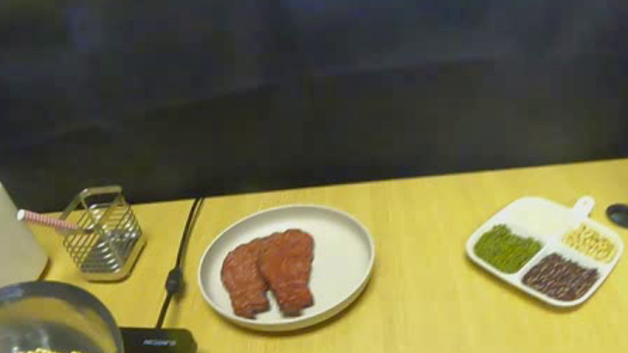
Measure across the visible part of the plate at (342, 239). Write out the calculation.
True size ≈ 21.5 cm
Edges: (204, 298), (371, 236)
Apparent size = √((371 - 204)² + (298 - 236)²) = 178 px
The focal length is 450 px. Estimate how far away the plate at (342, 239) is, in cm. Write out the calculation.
Depth = focal length · true size / apparent size = 450 · 21.5 / 178 = 54.4 cm
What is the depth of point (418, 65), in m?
0.584
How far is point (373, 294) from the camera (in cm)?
48.6
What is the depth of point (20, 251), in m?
0.546
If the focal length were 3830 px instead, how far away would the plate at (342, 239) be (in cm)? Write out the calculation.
Depth = focal length · true size / apparent size = 3830 · 21.5 / 178 = 462.6 cm
